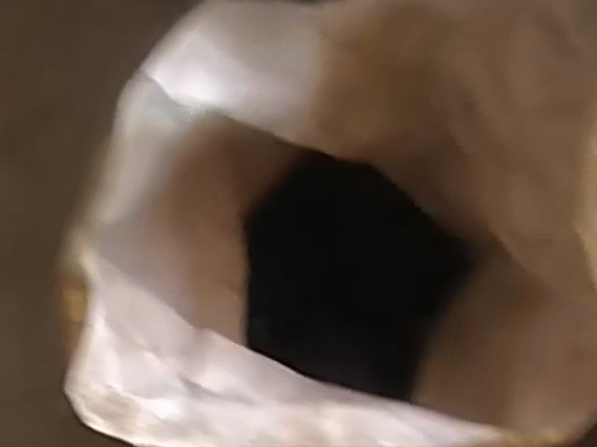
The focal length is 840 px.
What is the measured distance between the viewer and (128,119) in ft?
1.745

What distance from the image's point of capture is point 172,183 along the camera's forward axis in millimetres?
767

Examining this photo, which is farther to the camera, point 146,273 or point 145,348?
point 146,273

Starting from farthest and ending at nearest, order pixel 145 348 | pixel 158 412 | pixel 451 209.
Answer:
pixel 451 209 > pixel 145 348 > pixel 158 412

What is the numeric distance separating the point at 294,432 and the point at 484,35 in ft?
1.115

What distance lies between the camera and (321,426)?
20.96 inches

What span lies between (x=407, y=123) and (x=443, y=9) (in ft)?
0.379

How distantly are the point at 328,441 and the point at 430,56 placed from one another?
35.3cm

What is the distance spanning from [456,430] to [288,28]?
0.297 m

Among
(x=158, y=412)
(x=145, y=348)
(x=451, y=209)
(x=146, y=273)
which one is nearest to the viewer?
(x=158, y=412)

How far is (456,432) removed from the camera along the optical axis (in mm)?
503

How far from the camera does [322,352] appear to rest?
1.079 meters

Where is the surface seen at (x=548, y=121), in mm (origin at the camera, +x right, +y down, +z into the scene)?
(172, -69, 636)

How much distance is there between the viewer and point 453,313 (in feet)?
2.981

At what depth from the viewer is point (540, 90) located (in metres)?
0.640

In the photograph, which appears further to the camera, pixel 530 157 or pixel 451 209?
pixel 451 209

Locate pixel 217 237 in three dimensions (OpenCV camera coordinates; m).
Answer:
(-0.079, 0.014, 0.820)

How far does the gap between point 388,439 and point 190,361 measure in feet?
0.661

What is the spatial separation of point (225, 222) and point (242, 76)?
0.909 feet

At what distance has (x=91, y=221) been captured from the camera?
0.540 meters

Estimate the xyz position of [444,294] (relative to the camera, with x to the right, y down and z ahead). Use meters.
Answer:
(0.159, 0.081, 0.968)

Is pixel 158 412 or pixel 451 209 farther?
pixel 451 209

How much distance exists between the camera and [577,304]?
2.286ft
